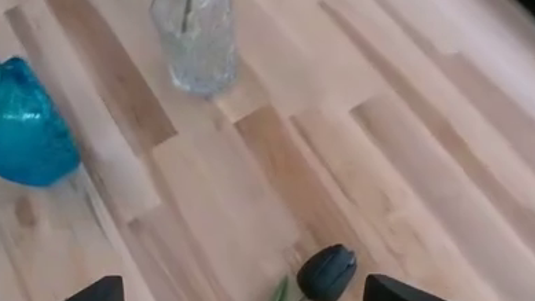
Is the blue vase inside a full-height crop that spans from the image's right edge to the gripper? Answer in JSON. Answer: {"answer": "no"}
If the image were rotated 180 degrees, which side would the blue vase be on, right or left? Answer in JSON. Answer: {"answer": "right"}
